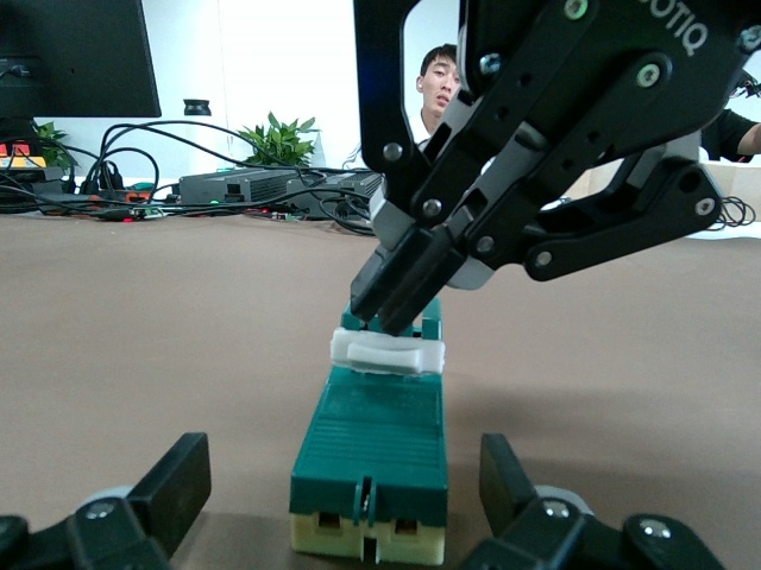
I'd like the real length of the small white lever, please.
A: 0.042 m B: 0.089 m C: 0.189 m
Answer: A
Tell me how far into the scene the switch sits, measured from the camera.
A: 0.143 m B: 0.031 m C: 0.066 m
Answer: A
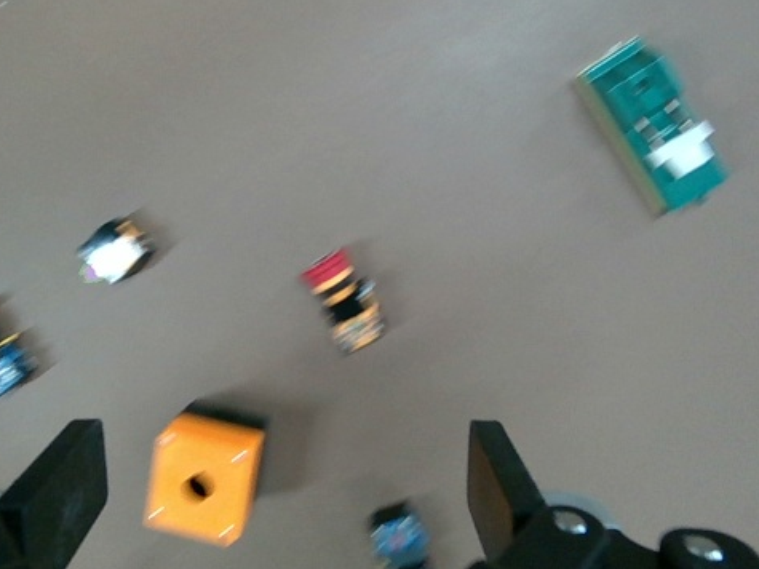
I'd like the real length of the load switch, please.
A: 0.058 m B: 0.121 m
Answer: B
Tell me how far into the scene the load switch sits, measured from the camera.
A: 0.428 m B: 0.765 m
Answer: A
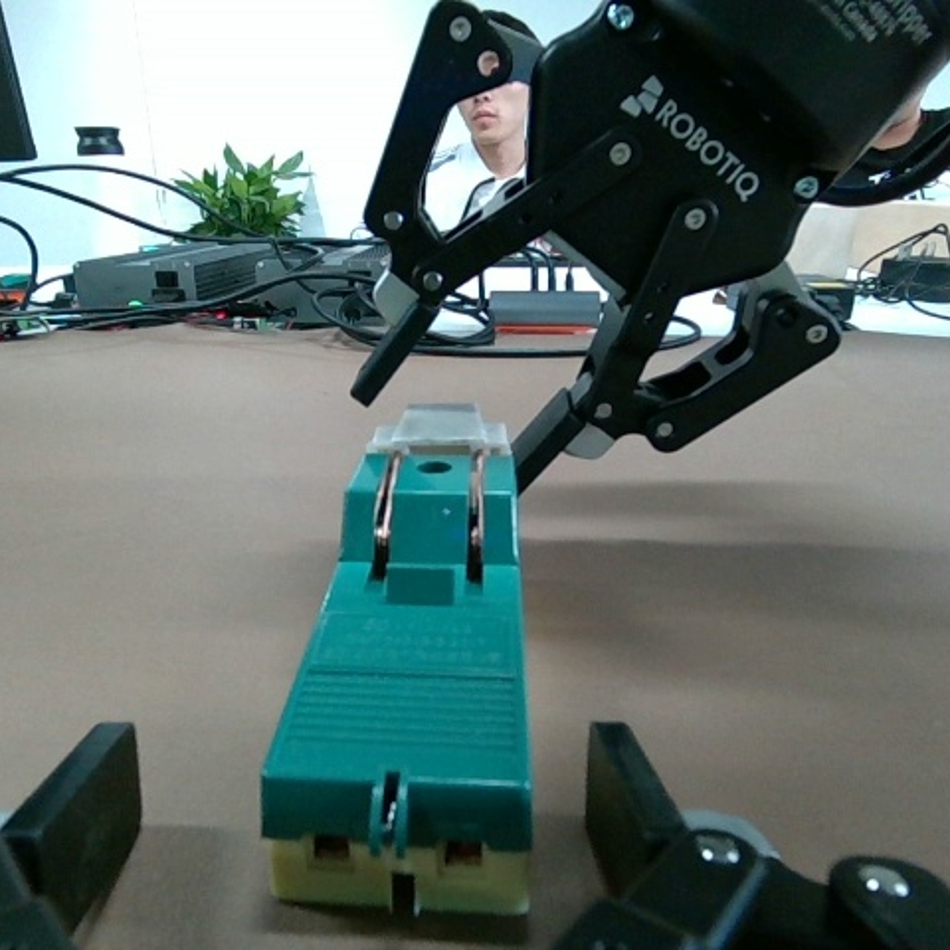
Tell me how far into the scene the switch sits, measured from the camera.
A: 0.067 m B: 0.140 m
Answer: B
